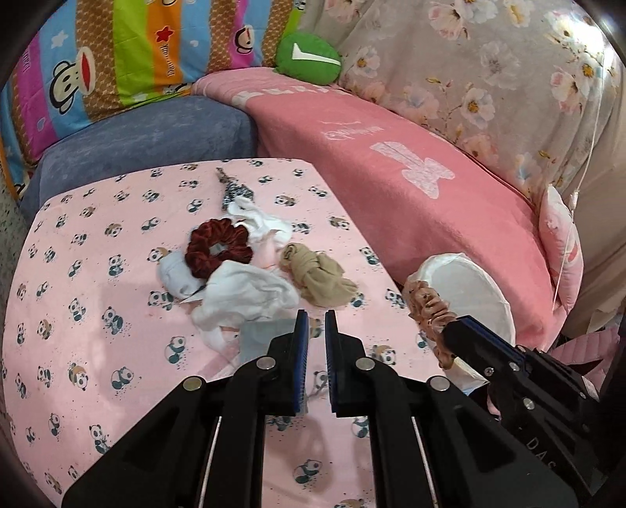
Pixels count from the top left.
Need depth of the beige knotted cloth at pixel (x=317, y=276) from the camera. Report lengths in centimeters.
28 cm
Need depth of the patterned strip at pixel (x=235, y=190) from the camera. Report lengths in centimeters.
36 cm
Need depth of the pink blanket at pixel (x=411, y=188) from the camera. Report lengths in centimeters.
48 cm
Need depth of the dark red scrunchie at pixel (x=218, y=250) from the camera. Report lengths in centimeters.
26 cm
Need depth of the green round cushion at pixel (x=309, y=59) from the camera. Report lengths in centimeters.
89 cm
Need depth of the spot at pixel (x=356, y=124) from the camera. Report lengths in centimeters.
66 cm
